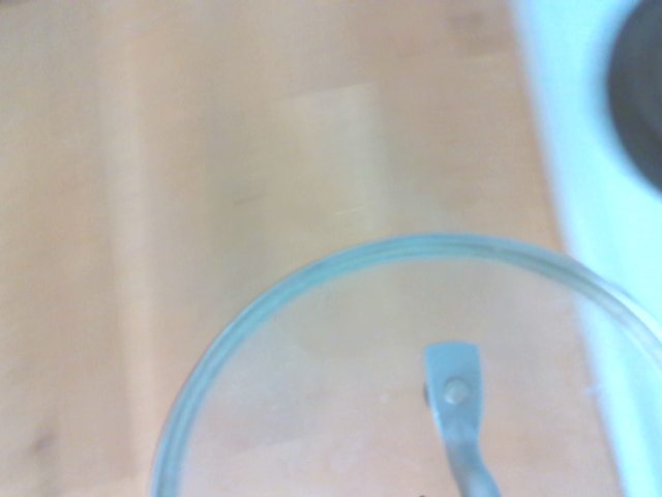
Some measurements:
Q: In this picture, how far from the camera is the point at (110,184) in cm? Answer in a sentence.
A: The distance from the camera to the point at (110,184) is 38.6 cm.
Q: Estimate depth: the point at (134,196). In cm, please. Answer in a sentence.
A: Looking through the camera, the point at (134,196) is about 38.4 cm away.
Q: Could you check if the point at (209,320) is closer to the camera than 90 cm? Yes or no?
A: yes
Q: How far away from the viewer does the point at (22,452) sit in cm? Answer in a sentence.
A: The distance from the camera to the point at (22,452) is 35.6 cm.
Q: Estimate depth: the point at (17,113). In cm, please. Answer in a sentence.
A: From the lens, the point at (17,113) is about 40.0 cm away.
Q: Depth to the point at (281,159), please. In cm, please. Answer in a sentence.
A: The distance between the lens and the point at (281,159) is 38.3 cm.
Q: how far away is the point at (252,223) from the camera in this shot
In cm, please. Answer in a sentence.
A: The distance between the lens and the point at (252,223) is 37.5 cm.
